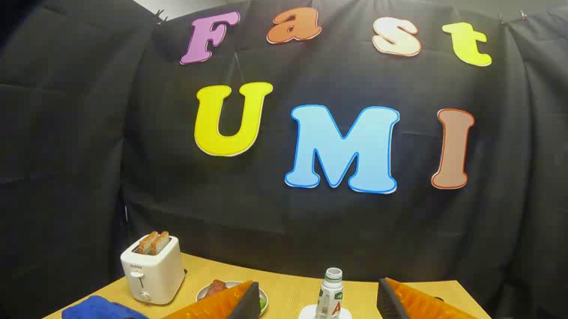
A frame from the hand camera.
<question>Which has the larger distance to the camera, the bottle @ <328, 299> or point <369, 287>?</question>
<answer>point <369, 287></answer>
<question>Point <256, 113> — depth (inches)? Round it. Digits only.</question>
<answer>32</answer>
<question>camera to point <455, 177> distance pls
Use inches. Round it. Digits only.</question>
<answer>25</answer>
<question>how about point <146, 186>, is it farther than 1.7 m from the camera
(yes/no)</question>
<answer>no</answer>
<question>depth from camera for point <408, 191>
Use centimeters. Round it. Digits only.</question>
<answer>68</answer>
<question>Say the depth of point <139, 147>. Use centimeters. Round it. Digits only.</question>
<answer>98</answer>
